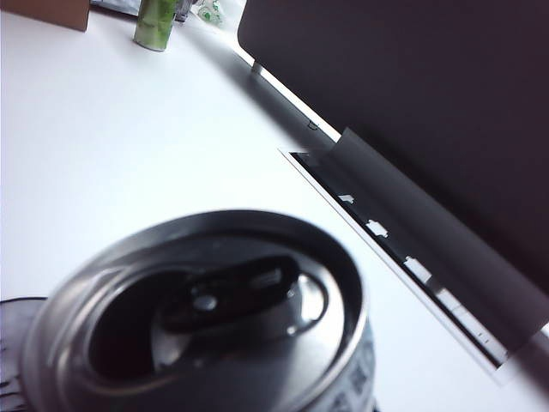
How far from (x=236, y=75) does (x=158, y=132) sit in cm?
34.5

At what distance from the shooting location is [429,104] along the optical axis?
528mm

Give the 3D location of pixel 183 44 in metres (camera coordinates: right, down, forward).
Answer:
(-0.196, -0.327, 0.798)

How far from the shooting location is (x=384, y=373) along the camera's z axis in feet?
1.046

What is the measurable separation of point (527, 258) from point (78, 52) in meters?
0.655

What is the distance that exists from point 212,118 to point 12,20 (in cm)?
32.4

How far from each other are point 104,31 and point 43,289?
56.9 cm

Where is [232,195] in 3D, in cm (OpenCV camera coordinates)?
(-5.3, -1.1, 43.4)

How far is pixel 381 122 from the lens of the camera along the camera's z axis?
1.935ft

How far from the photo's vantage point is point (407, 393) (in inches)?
12.32

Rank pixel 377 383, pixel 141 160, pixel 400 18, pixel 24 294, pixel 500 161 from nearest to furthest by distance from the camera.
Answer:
1. pixel 24 294
2. pixel 377 383
3. pixel 141 160
4. pixel 500 161
5. pixel 400 18

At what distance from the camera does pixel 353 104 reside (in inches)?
24.66

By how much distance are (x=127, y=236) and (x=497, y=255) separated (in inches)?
15.83

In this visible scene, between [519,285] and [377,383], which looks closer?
[377,383]

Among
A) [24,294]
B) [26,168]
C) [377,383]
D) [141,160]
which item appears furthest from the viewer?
[141,160]

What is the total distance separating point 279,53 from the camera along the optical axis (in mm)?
752

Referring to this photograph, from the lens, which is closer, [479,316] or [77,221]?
[77,221]

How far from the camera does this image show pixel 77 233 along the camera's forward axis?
306mm

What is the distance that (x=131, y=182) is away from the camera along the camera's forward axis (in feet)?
1.253

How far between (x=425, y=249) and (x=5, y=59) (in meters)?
0.573

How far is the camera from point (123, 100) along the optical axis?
50.9cm

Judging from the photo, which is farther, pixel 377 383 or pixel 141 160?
pixel 141 160

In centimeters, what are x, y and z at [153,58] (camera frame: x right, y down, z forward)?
(-21.5, -25.0, 67.1)
